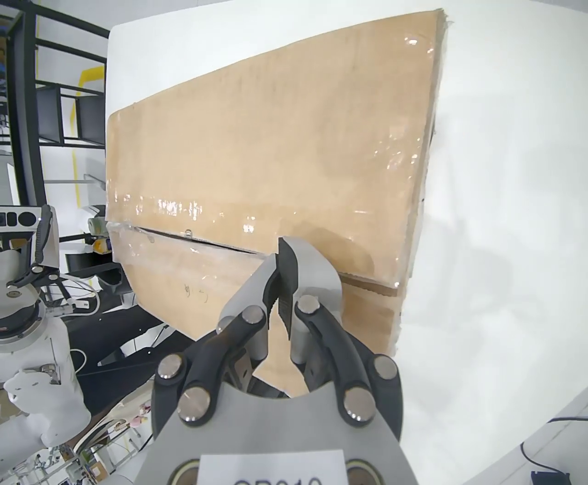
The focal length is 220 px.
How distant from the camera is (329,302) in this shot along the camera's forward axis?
8.3cm

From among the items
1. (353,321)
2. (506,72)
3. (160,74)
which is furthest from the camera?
(160,74)

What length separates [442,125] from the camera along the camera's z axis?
8.19 inches

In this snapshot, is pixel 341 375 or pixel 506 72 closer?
pixel 341 375

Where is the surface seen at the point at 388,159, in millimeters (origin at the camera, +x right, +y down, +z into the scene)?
(41, -34, 89)

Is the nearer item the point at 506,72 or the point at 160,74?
the point at 506,72

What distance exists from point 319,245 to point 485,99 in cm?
22.6

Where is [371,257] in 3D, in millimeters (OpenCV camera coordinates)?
(39, 8, 104)

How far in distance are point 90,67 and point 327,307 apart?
2400 millimetres

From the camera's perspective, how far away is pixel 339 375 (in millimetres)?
64

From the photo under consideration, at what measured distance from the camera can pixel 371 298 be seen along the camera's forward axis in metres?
0.110

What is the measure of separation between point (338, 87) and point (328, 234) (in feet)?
0.220

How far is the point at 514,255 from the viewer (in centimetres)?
19.9

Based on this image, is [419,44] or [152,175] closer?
[419,44]

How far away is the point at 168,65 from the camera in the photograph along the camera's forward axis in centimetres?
38.5

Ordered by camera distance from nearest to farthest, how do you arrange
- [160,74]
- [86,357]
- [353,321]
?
[353,321], [160,74], [86,357]

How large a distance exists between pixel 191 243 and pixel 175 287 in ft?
0.250

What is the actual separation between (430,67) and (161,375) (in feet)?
0.477

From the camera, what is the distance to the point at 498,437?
0.233 m

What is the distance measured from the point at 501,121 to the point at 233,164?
24.1 centimetres

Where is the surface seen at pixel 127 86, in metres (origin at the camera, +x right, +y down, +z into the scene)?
(-0.350, -0.343, 0.458)

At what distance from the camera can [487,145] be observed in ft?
0.632

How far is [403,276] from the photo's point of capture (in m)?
0.107
